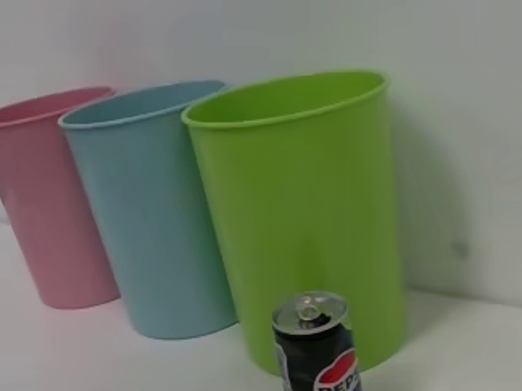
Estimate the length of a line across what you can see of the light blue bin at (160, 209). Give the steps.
True span ≈ 26.0 cm
Edge pixels: (142, 90), (154, 337)
Span in pixels = sqrt((154 - 142)^2 + (337 - 90)^2) = 247 px
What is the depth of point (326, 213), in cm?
46.4
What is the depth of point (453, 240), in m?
0.578
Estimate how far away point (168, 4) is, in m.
0.652
